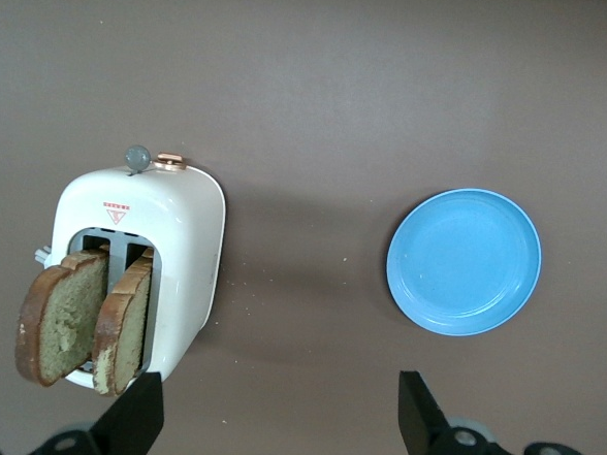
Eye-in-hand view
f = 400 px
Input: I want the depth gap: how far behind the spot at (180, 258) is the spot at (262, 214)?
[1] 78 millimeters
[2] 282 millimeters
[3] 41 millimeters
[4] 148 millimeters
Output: 4
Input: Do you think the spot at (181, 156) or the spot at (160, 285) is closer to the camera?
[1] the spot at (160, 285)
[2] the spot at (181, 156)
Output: 1
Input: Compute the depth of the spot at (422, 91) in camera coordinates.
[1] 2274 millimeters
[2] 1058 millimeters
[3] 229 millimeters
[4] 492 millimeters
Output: 4
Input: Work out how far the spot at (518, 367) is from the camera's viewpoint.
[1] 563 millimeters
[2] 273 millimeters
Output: 1
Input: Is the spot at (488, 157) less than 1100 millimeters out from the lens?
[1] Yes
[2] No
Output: 1
